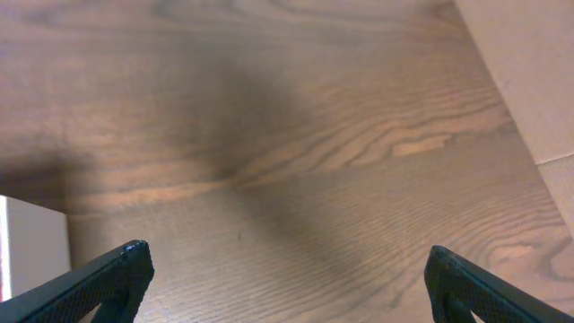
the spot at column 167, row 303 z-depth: 11.2 in
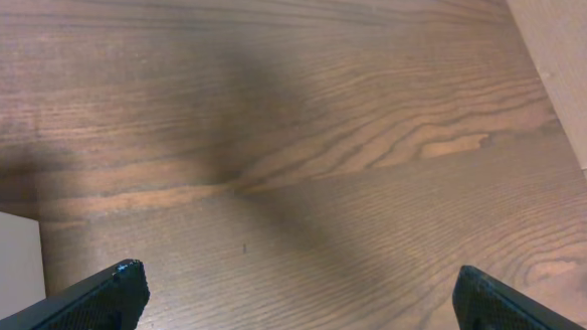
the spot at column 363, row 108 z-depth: 15.7 in
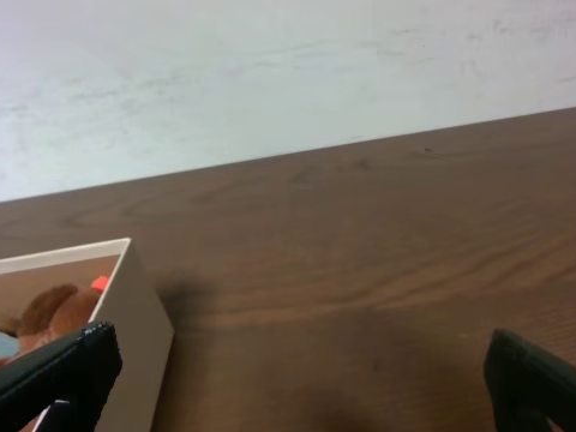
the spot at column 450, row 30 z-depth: 21.2 in
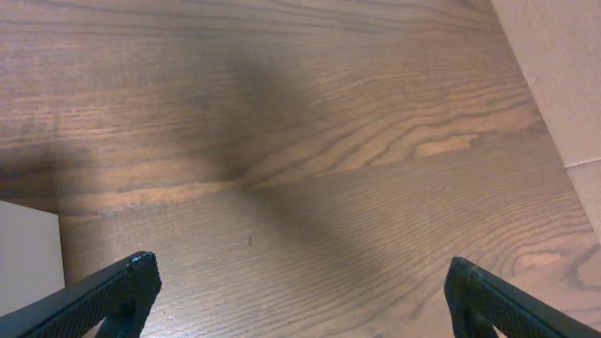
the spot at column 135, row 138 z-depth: 12.1 in
